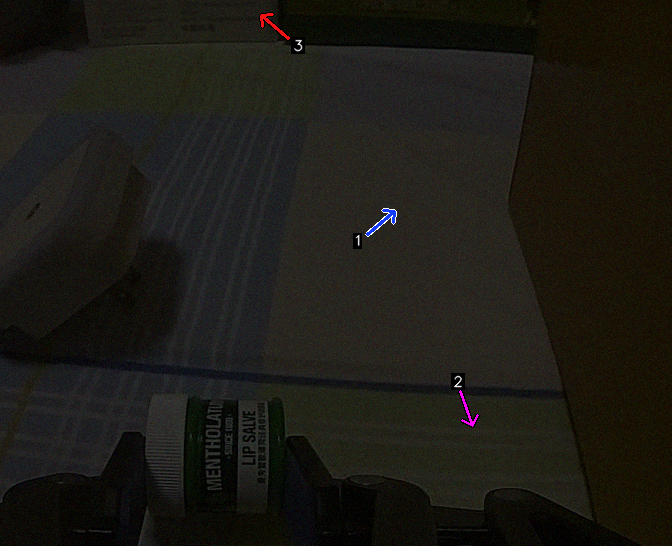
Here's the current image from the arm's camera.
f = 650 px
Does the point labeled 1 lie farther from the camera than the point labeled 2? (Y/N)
Y
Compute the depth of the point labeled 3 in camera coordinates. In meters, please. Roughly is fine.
~0.41 m
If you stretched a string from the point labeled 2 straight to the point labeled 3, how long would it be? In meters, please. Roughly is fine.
~0.31 m
